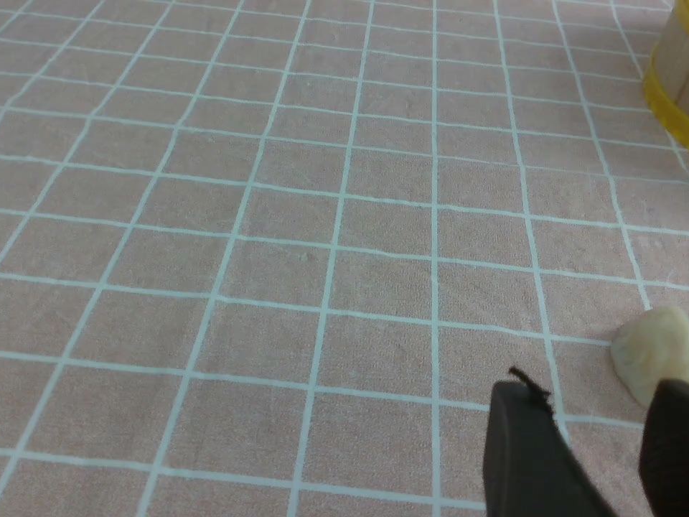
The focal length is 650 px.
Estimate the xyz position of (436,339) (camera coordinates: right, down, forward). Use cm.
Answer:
(3.8, 3.4, 27.2)

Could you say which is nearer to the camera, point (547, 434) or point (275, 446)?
point (547, 434)

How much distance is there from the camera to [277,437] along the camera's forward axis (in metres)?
0.233

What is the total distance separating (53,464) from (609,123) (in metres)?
0.359

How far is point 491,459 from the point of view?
111mm

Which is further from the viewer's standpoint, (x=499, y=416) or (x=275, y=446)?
(x=275, y=446)

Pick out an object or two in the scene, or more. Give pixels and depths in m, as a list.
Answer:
- dumpling [657,351]: 0.254 m

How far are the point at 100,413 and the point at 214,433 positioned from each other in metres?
0.042

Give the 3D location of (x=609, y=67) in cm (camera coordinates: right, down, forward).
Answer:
(18.8, -13.5, 46.4)

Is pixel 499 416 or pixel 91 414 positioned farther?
pixel 91 414

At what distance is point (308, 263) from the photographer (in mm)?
298

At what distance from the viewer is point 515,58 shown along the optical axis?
0.466 m

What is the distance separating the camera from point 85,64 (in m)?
0.412

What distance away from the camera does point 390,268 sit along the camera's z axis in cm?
30.0

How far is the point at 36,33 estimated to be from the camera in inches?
17.24

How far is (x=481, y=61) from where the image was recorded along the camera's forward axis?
0.458m

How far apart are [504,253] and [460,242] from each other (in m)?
0.021

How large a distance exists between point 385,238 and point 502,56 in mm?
222
